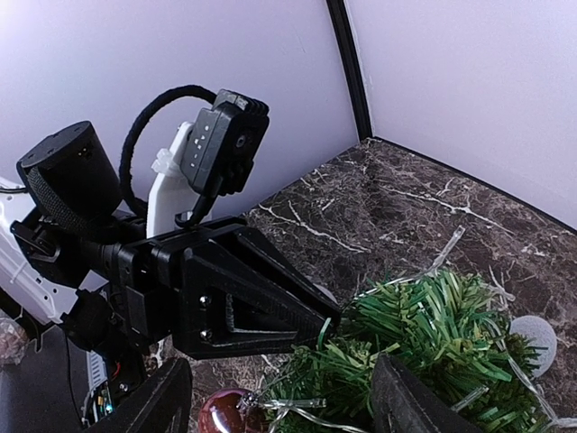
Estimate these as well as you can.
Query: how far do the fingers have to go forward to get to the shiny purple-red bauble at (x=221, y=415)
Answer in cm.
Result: Still 2.9 centimetres.
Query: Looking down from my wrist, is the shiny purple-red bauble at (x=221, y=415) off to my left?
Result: yes
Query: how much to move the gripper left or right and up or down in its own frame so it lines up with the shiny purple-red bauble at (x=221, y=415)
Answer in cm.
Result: Move the gripper 3.6 centimetres to the left and 8.9 centimetres down.
